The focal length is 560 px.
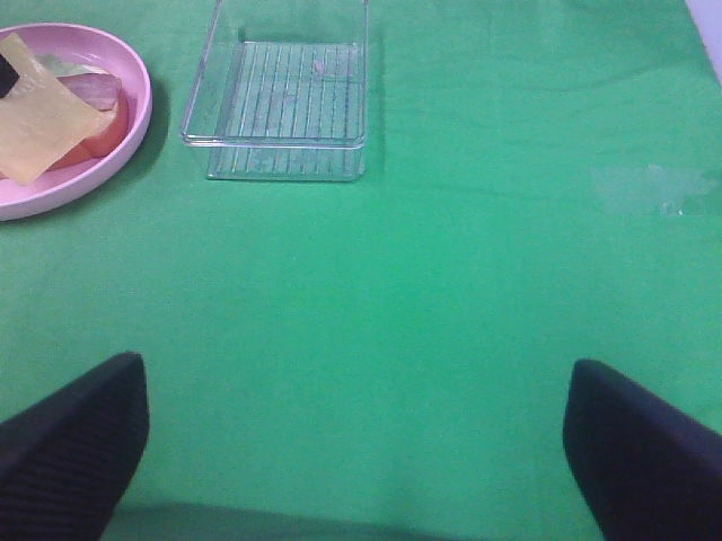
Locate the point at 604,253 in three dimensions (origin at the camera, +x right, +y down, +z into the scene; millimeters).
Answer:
(168, 2, 393)

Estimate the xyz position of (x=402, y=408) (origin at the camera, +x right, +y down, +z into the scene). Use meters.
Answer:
(0.024, 0.092, 0.329)

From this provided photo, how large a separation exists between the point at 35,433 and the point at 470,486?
26.6cm

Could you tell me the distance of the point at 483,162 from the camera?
442 millimetres

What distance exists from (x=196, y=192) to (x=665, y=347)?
0.335 meters

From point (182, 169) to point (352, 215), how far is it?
0.138 meters

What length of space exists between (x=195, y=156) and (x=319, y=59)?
0.539 ft

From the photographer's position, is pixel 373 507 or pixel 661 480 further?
pixel 373 507

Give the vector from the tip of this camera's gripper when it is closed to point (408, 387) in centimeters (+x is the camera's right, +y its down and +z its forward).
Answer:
(2.8, 5.0, 21.6)

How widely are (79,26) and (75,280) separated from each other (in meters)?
0.239

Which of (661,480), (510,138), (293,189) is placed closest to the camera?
(661,480)

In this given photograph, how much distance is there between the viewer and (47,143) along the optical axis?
16.33 inches

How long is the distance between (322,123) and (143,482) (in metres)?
0.293

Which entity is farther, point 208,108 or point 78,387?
point 208,108

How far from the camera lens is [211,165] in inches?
17.15

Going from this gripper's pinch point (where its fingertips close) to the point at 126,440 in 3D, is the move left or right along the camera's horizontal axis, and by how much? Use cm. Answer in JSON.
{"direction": "left", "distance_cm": 4.5}

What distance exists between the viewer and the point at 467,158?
445mm

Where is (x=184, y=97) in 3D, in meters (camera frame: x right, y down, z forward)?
(-0.150, -0.130, 0.482)

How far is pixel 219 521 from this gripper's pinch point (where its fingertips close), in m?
0.218

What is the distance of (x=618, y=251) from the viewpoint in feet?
1.293

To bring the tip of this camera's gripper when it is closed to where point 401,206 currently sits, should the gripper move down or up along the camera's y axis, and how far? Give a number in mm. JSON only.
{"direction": "up", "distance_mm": 63}

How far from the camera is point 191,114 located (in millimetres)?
424

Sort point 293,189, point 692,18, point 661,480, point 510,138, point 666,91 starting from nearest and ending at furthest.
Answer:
point 661,480
point 293,189
point 510,138
point 666,91
point 692,18

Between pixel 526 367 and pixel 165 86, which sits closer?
pixel 526 367

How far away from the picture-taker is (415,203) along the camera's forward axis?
41.7 cm

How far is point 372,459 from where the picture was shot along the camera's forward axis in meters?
0.313

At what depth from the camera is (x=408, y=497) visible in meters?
0.302
